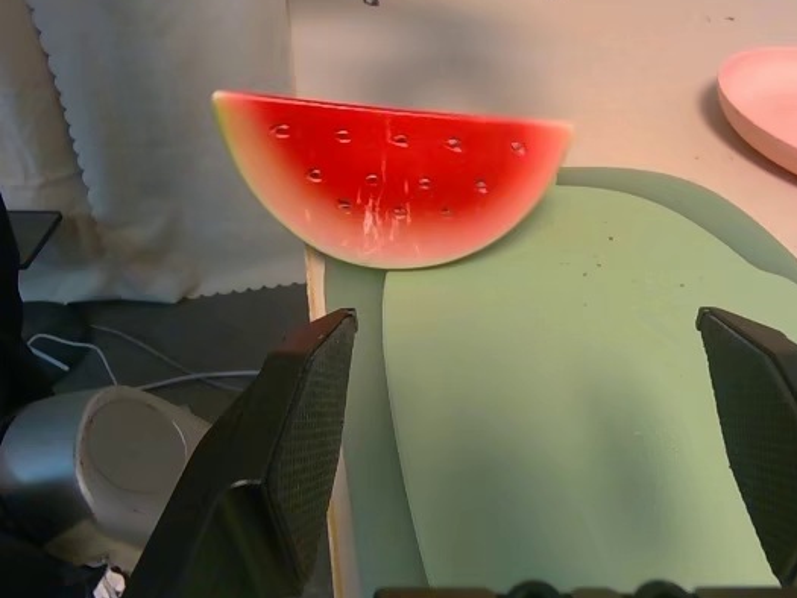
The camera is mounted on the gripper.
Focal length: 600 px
Give the position of the watermelon wedge in the camera frame (x right, y down, z forward), in mm.
(-38, -44, 252)
